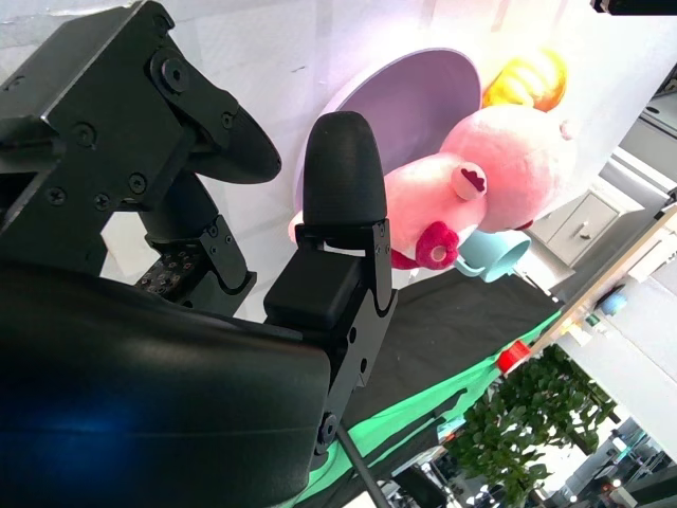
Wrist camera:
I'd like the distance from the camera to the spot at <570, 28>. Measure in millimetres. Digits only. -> 438
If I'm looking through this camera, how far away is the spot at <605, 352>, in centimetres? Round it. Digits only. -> 239
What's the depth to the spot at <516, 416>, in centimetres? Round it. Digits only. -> 347
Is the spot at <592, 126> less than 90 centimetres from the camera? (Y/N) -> Y
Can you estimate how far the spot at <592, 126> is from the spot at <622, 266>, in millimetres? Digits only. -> 1616
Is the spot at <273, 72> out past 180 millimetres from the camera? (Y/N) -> Y
